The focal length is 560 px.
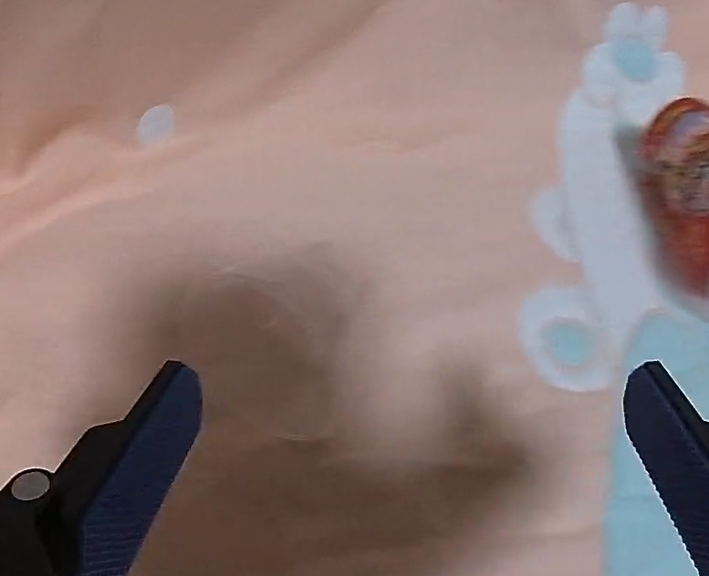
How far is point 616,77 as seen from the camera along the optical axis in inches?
13.13

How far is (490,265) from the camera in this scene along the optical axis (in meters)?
0.253

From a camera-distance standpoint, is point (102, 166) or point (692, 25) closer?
point (102, 166)

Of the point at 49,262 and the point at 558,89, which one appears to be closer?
the point at 49,262

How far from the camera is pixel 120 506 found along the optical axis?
0.082 metres

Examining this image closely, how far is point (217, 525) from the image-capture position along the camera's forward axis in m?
0.178

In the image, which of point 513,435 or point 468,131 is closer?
point 513,435

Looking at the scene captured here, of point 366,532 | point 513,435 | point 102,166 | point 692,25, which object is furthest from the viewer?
point 692,25

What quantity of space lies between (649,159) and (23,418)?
0.335 meters

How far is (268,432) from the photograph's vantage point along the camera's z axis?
0.201 meters

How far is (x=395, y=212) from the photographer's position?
0.267 metres

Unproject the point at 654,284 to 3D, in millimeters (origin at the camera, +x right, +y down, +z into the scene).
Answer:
(148, 2, 252)

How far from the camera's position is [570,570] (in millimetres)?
172

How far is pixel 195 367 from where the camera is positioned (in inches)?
8.40

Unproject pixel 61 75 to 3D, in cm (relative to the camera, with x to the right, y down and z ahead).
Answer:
(-13.7, -9.2, 21.9)

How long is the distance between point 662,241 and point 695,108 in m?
0.077

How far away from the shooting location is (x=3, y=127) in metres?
0.223

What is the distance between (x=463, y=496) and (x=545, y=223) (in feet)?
0.485

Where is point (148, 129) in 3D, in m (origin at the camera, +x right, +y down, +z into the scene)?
(-0.105, -0.076, 0.262)

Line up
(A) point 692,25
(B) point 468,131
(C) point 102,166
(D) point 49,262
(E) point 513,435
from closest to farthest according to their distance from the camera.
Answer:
(E) point 513,435, (D) point 49,262, (C) point 102,166, (B) point 468,131, (A) point 692,25

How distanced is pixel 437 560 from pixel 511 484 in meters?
0.040

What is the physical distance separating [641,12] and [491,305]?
0.809 feet

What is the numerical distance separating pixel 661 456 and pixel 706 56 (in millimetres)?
386
